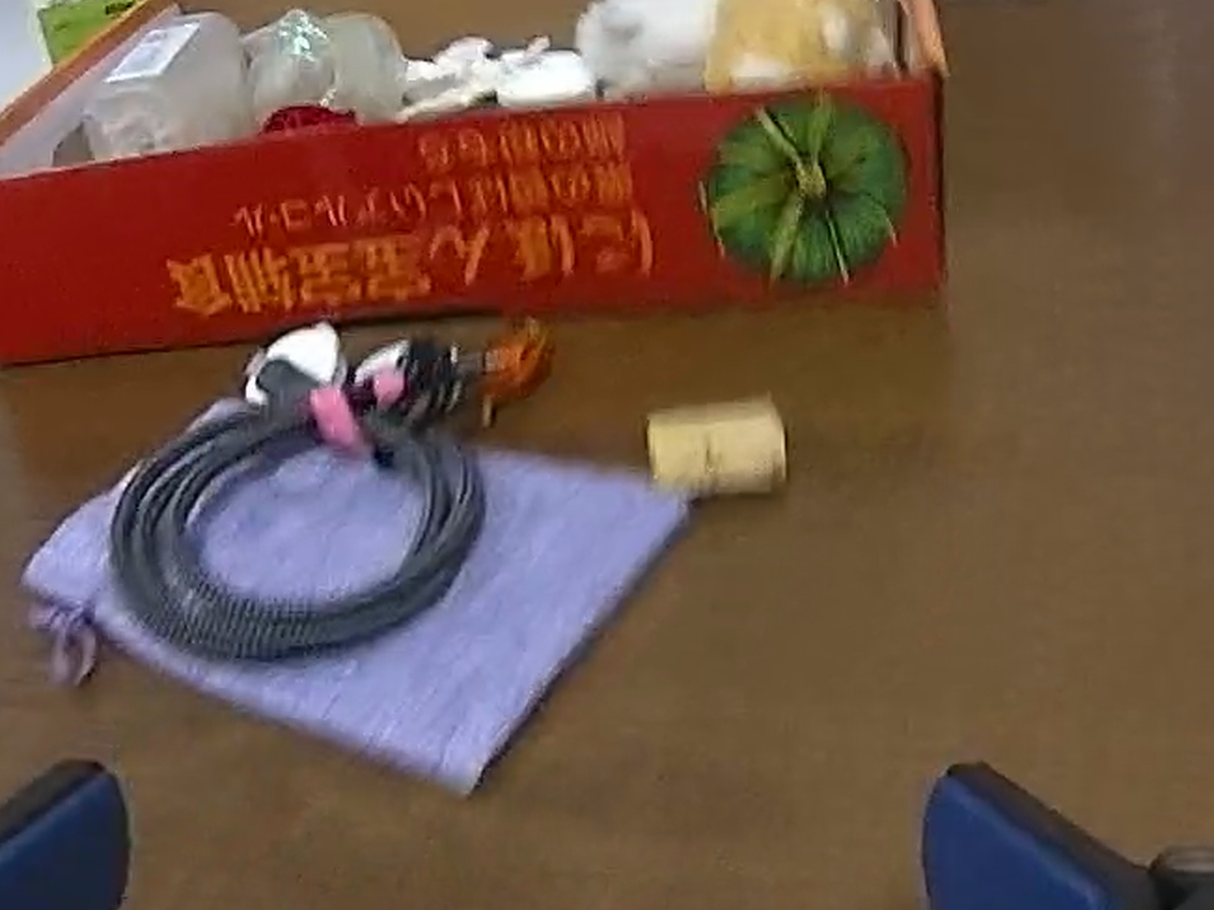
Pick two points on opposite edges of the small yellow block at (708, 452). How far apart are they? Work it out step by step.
Physical size ≈ 3.3 cm
Edges: (648, 461), (787, 442)
Size in the image = √((787 - 648)² + (461 - 442)²) = 140 px
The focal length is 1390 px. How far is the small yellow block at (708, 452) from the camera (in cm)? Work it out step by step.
Distance = focal length × physical size / size in the image = 1390 × 3.3 / 140 = 32.8 cm
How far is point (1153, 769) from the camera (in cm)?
23.8
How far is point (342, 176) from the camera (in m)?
0.395
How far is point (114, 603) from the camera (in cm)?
32.3
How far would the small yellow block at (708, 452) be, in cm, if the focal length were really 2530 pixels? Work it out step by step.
Distance = focal length × physical size / size in the image = 2530 × 3.3 / 140 = 59.6 cm
